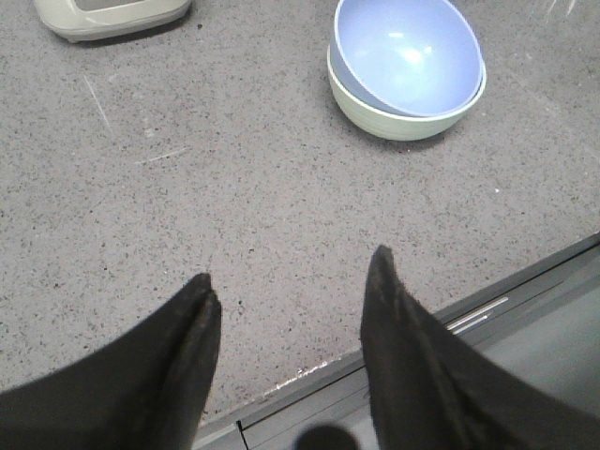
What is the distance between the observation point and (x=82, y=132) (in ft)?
1.312

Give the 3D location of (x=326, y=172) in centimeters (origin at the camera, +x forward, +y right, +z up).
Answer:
(39.0, 2.2, 2.6)

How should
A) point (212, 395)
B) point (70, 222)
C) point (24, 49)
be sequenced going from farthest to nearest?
point (24, 49) > point (70, 222) > point (212, 395)

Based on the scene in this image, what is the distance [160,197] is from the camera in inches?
14.50

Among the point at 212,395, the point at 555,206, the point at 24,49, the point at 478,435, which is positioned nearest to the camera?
the point at 478,435

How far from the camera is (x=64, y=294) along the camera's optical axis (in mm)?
321

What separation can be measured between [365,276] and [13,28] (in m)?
0.432

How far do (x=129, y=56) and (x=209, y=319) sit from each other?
0.417 m

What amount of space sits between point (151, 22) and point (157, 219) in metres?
0.215

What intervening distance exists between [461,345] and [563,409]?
2.0 centimetres

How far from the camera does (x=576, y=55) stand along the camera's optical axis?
48.8 cm

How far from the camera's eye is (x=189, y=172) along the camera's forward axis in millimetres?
383

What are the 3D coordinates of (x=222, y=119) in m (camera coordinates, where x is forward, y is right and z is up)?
(0.416, -0.071, 0.077)

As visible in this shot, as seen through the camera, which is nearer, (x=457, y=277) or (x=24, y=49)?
(x=457, y=277)

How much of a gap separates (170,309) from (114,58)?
423mm

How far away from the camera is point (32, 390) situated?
2.64 inches

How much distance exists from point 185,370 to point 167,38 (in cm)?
44.9

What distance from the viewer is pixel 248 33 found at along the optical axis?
483 millimetres

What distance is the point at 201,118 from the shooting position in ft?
1.364

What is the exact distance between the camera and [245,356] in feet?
0.999

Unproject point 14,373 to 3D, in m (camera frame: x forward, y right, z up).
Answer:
(0.292, -0.180, -0.107)

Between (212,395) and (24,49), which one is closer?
(212,395)

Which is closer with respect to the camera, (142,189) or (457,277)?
(457,277)
